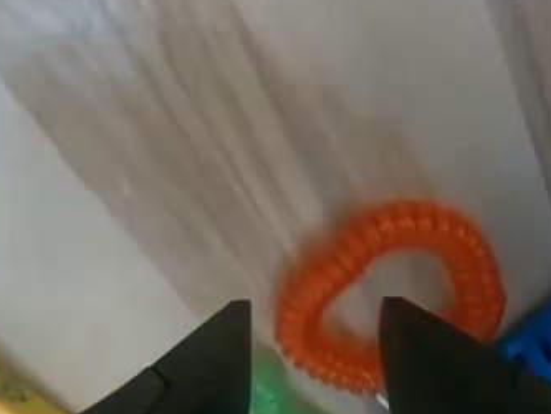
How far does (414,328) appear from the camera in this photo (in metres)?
0.089

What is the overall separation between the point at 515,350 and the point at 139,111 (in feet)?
0.338

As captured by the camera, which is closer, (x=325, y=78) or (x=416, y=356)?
(x=416, y=356)

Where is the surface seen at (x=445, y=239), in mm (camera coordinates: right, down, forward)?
(39, 8, 124)

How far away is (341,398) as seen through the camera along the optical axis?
0.146 metres

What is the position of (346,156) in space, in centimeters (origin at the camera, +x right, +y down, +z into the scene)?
(1.5, -1.1, 11.7)

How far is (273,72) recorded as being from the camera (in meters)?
0.109

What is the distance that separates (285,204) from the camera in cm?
12.1

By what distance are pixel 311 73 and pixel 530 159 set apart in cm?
5.3

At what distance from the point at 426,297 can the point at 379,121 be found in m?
0.047

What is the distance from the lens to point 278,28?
4.16 inches

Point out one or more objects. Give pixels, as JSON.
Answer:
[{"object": "orange coil band", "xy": [389, 293]}]

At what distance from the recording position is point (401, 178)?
120 mm

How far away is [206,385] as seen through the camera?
2.66 inches

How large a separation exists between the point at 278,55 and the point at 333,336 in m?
0.070

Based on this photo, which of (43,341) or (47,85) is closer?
(47,85)

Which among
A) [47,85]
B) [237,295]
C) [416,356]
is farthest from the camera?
[237,295]

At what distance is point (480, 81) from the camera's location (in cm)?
11.2
